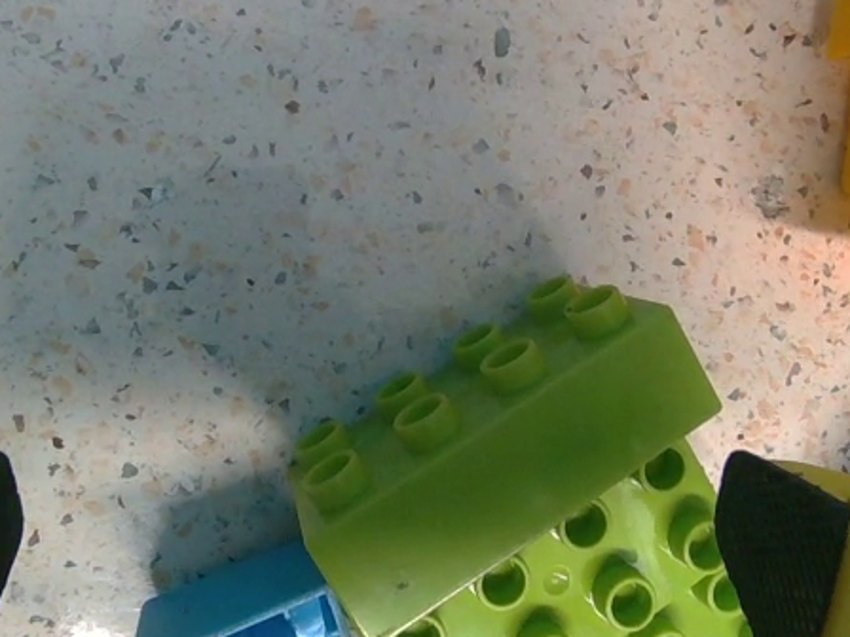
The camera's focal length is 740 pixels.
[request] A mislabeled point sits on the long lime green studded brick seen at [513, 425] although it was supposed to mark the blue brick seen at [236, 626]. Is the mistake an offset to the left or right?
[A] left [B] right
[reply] [B]
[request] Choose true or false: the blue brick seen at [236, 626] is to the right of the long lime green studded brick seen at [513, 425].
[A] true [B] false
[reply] [B]
